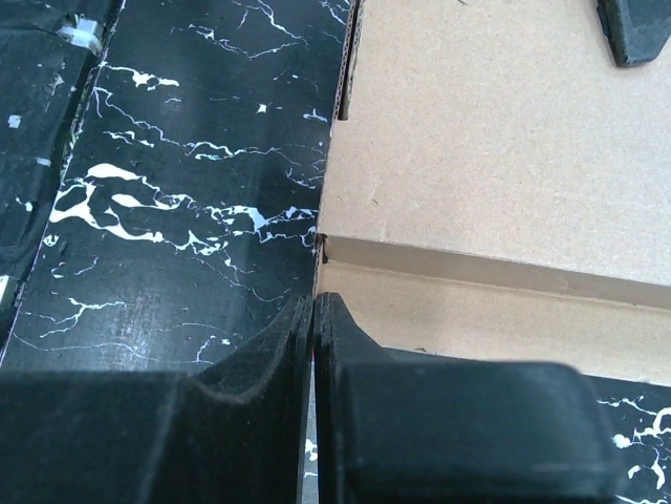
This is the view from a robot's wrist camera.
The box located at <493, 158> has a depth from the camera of 13.9 centimeters.
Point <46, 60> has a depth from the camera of 24.0 centimeters.
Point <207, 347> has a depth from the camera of 22.3 centimeters.
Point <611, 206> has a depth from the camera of 14.0 centimeters.
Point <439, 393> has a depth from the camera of 3.3 centimeters.
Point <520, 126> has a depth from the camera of 14.3 centimeters.
